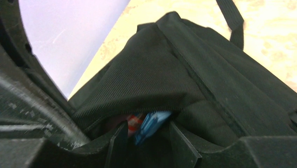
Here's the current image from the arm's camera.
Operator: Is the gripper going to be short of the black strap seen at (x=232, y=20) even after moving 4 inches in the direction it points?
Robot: Yes.
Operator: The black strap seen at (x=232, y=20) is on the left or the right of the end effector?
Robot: Right.
